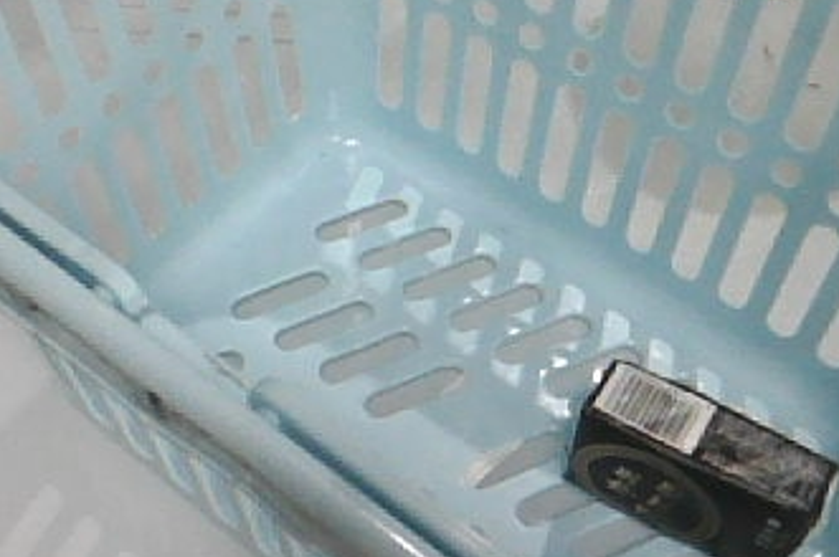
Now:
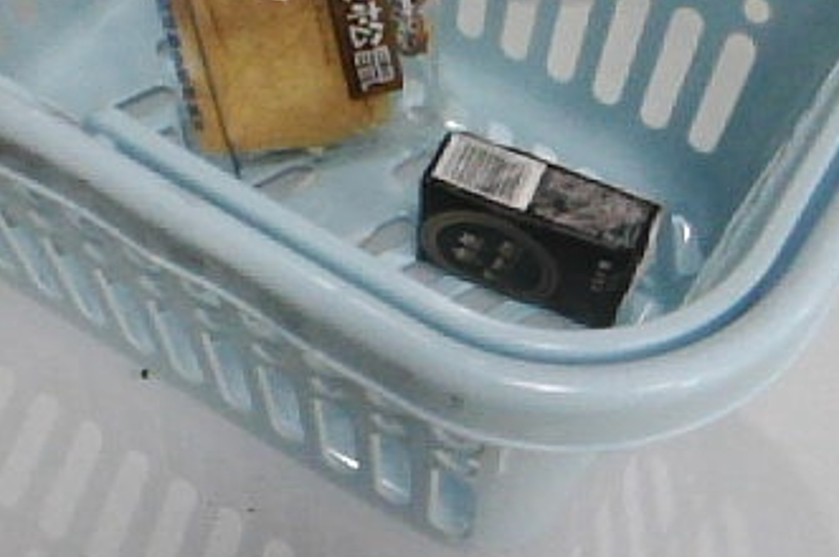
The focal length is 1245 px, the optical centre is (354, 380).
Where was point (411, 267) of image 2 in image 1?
[556, 489]
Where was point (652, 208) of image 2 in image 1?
[830, 467]
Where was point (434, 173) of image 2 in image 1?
[595, 403]
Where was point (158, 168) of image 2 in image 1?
[320, 453]
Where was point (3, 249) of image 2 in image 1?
[145, 442]
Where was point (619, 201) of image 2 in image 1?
[795, 455]
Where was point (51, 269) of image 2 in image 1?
[191, 472]
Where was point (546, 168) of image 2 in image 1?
[716, 410]
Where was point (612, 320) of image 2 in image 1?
out of view
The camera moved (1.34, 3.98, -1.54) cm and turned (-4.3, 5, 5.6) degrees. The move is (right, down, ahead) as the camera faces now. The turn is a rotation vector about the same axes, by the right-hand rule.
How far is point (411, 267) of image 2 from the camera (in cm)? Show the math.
Same point in image 1: (556, 489)
Lens distortion: small
Without the rotation = (556, 489) rotated by (4.3, -5, -5.6) degrees = (450, 380)
Parallax in y = 380 - 267 = 113 px
Pixels from centre = 380 - 380 = 0 px
Depth = (focal length * move down - pixels from centre * move ahead) / parallax = (1245 * 3.98 - 0 * (-1.54)) / 113 = (4955.1 - 0) / 113 = 4955.1 / 113 = 43.9 cm
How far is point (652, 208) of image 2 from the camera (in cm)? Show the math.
Same point in image 1: (830, 467)
Lens distortion: small
Without the rotation = (830, 467) rotated by (4.3, -5, -5.6) degrees = (710, 332)
Parallax in y = 332 - 208 = 124 px
Pixels from centre = 332 - 380 = -48 px
Depth = (focal length * move down - pixels from centre * move ahead) / parallax = (1245 * 3.98 - (-48) * (-1.54)) / 124 = (4955.1 - 73.92) / 124 = 4881.18 / 124 = 39.4 cm
